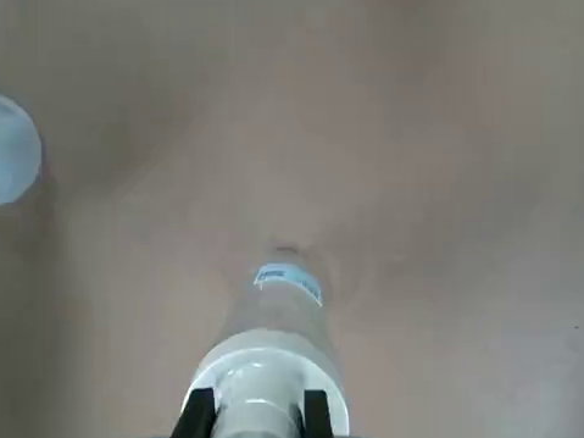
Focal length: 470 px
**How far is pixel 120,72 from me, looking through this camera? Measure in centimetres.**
Roughly 37.0 cm from the viewpoint.

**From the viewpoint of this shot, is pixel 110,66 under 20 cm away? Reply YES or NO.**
NO

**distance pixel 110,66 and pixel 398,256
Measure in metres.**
Straight line: 0.271 m.

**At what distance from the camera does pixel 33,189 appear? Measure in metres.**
Estimated at 0.376 m.

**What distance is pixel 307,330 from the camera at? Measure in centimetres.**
19.2 cm or so.

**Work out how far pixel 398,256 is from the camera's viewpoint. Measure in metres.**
About 0.380 m.

